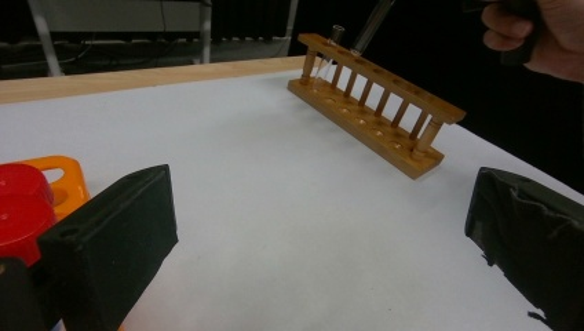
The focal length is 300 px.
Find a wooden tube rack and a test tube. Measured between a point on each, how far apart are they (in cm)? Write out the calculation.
Wooden tube rack: pixel (402, 146), depth ≈ 37.8 cm
Test tube: pixel (338, 32), depth ≈ 39.1 cm
Offset across the image ≈ 17.1 cm
Depth offset = 39.1 - 37.8 = 1.3 cm
Total distance = √(offset across the image² + depth offset²) = √(17.1² + 1.3²) = 17.1 cm
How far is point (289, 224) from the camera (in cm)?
26.2
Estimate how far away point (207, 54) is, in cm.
177.2
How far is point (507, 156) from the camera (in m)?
0.454
